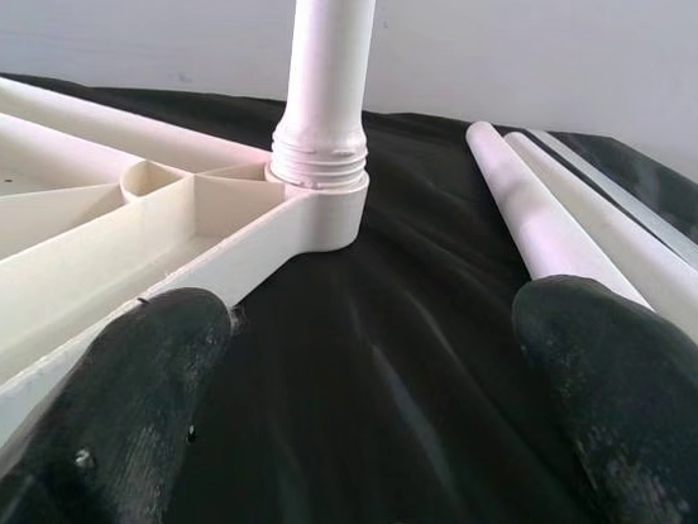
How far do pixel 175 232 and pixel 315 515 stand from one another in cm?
13.4

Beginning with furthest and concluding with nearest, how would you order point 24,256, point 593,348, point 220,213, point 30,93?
point 30,93, point 220,213, point 24,256, point 593,348

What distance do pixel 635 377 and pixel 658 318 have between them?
0.012 metres

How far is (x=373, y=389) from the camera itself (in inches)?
6.81

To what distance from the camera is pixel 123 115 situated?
0.285m

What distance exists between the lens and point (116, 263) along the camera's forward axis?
187 millimetres

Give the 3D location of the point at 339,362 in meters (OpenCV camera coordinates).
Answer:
(-0.004, 0.036, 0.184)

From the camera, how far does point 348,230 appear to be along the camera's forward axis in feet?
0.830

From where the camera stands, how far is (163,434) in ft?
0.228

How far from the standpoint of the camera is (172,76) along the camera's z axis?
0.556 m

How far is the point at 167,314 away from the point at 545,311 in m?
0.065

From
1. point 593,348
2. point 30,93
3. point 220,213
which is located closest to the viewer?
point 593,348

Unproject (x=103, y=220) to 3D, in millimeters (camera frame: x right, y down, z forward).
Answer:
(-88, -15, 178)

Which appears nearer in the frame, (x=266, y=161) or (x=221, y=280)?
(x=221, y=280)

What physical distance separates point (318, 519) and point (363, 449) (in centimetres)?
2.7

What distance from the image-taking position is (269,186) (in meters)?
0.226

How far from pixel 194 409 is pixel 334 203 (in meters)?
0.165

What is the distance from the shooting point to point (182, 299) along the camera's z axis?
89mm

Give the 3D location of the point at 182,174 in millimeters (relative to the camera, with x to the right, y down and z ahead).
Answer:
(-73, -39, 220)

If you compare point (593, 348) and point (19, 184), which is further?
point (19, 184)

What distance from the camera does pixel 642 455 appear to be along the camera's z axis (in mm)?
67

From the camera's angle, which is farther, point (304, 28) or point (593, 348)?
point (304, 28)

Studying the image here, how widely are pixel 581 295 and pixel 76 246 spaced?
0.518ft
